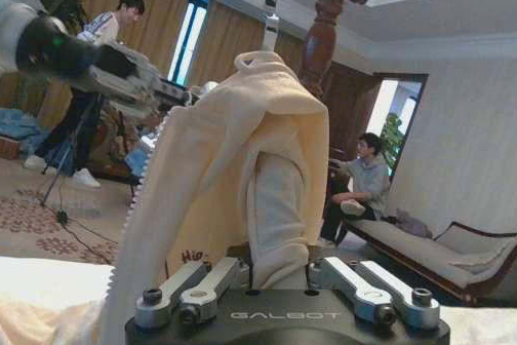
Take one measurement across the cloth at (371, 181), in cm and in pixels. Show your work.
Physical span ~ 38.5 cm
Opposite edges: (356, 191), (388, 171)
Apparent span = sqrt((388 - 356)**2 + (191 - 171)**2) = 38 px
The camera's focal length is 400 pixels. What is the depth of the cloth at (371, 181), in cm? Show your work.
Depth = focal length * physical span / apparent span = 400 * 38.5 / 38 = 405.3 cm
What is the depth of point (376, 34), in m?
5.068
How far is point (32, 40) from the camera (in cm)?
38.6
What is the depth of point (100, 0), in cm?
451.1
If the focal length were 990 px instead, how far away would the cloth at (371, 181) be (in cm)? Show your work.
Depth = focal length * physical span / apparent span = 990 * 38.5 / 38 = 1003.0 cm
